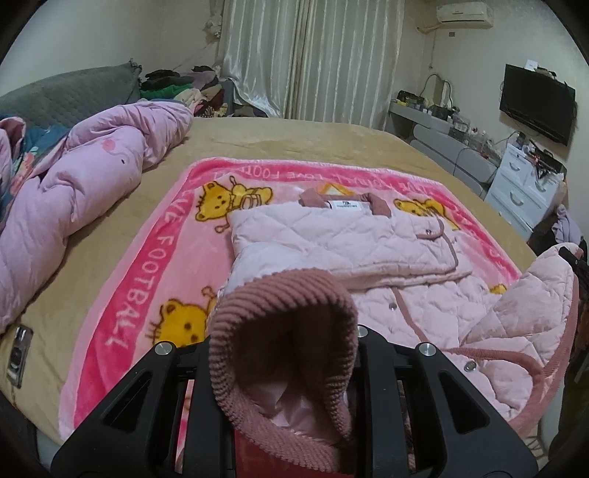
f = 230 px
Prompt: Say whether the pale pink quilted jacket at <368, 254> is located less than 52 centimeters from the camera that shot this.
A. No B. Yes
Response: B.

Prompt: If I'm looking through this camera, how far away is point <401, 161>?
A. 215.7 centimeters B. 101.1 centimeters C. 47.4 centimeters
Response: B.

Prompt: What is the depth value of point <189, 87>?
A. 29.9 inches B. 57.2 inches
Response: B.

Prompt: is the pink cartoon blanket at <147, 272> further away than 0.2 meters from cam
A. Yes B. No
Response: A.

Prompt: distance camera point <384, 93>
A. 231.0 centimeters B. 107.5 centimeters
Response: A.

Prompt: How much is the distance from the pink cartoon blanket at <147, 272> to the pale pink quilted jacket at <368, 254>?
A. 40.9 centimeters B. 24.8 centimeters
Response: A.

